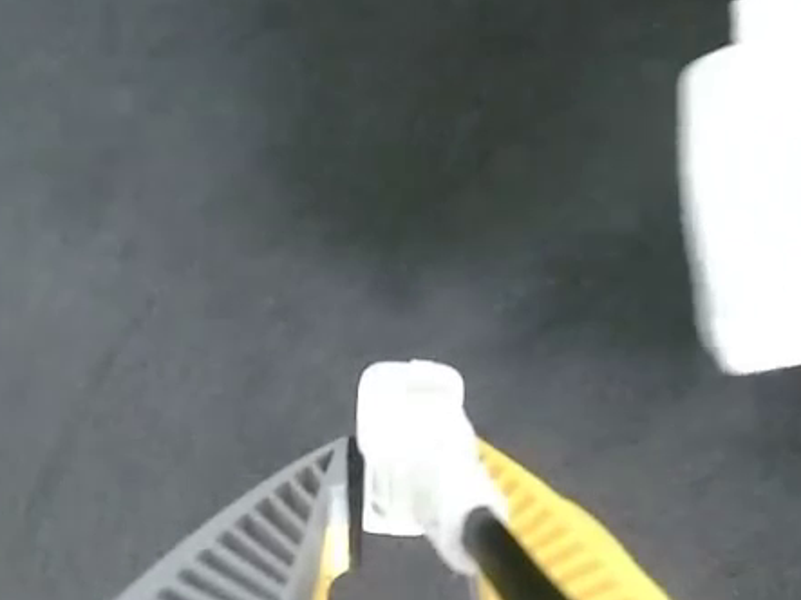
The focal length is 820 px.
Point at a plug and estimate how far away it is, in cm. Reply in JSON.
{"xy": [409, 447], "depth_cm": 12.5}
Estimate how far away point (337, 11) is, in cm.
14.1
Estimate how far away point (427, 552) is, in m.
0.175
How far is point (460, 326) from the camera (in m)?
0.157
